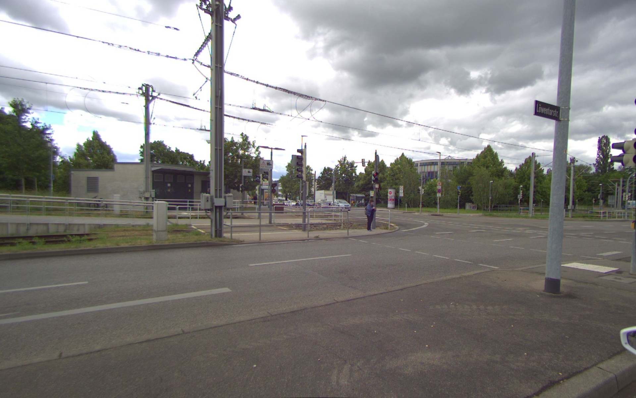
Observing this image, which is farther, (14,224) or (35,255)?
(14,224)

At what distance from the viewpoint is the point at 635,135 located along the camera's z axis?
6.82 metres

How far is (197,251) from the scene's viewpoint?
345 inches

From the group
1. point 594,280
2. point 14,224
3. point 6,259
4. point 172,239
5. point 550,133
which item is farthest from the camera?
point 14,224

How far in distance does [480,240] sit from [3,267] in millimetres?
13582

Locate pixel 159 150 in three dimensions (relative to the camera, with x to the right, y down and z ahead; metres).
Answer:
(-24.21, -7.41, 49.20)

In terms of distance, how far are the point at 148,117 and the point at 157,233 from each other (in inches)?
590

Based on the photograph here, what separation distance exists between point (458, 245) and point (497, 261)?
284 cm

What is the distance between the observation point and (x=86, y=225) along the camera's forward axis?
45.6 feet

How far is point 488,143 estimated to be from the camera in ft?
220

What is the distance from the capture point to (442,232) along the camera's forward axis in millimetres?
14760

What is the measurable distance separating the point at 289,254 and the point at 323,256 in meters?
0.91

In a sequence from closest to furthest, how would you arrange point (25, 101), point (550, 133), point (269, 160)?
1. point (550, 133)
2. point (269, 160)
3. point (25, 101)

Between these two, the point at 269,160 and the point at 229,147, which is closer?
the point at 269,160

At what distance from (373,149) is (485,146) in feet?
194

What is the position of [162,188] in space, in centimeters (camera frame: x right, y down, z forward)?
(-1352, -106, 2800)

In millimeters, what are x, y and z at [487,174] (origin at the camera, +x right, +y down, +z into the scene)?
(28224, -4305, 55149)

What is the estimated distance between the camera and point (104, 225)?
45.3 feet

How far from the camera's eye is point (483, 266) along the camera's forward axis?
7.46 metres

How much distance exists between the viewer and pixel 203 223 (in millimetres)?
16175

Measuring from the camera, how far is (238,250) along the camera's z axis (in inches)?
352

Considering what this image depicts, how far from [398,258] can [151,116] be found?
18.0 meters

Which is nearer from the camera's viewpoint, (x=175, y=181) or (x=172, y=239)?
(x=172, y=239)
